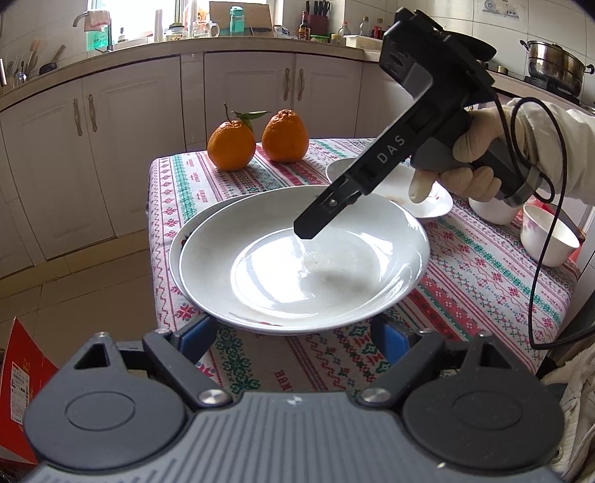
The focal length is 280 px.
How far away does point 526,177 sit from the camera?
0.17 m

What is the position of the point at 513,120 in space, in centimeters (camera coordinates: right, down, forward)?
(16.8, -9.9, 14.6)

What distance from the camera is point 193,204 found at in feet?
1.08

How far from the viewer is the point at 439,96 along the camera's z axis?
0.476 ft

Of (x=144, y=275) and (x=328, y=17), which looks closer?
(x=144, y=275)

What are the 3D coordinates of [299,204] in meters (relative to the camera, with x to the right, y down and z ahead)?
(0.004, -0.039, 0.243)

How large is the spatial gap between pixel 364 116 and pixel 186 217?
121.1 centimetres

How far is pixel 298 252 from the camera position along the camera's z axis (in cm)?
20.8

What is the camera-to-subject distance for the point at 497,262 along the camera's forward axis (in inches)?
10.94

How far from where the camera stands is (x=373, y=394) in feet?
0.20

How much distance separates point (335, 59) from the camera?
40.18 inches

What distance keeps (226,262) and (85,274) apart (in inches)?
45.67

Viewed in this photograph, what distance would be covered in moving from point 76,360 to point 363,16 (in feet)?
5.79

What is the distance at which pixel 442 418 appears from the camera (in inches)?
1.88

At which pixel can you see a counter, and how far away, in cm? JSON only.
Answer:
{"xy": [148, 46], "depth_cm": 64.3}

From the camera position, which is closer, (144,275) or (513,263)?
(513,263)

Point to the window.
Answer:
[122, 18]

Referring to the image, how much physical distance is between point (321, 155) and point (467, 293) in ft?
1.26

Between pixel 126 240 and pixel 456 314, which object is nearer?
pixel 456 314
